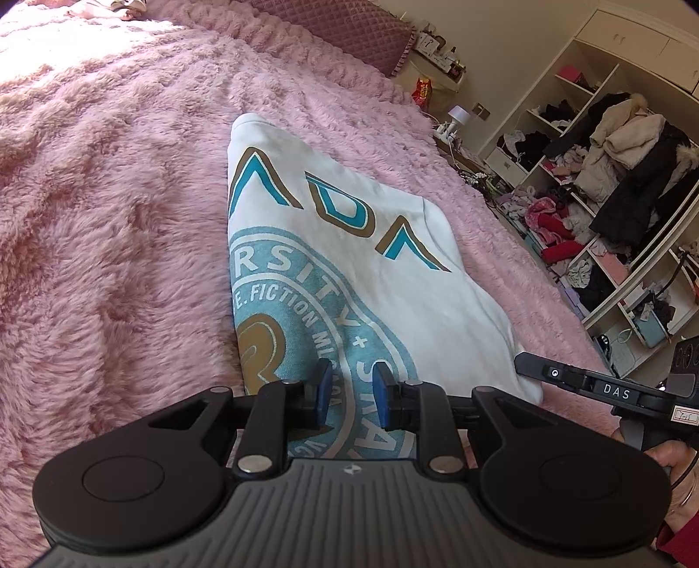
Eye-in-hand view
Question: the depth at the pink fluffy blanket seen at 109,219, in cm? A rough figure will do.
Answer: 16 cm, roughly.

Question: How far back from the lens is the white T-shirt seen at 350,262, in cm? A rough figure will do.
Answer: 22 cm or so.

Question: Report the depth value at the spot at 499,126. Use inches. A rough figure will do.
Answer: I'd say 89 in.

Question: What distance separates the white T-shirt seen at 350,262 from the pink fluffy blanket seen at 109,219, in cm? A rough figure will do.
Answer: I'd say 17 cm.

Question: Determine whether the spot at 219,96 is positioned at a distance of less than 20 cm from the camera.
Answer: no

